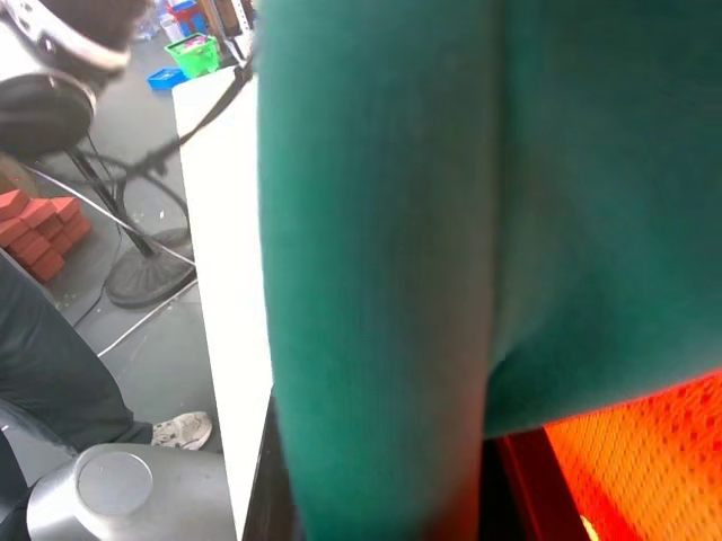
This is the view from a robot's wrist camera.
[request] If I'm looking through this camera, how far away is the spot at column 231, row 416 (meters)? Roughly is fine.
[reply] 0.28 metres
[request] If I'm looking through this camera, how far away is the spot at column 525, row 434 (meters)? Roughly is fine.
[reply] 0.06 metres
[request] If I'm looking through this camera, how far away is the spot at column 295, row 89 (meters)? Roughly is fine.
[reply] 0.05 metres
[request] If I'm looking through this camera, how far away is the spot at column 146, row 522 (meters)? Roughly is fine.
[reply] 0.32 metres
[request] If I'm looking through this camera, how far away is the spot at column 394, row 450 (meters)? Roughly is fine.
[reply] 0.05 metres
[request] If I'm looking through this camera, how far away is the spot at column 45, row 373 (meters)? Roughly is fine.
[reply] 0.77 metres
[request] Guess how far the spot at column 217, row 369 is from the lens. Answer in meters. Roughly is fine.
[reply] 0.30 metres
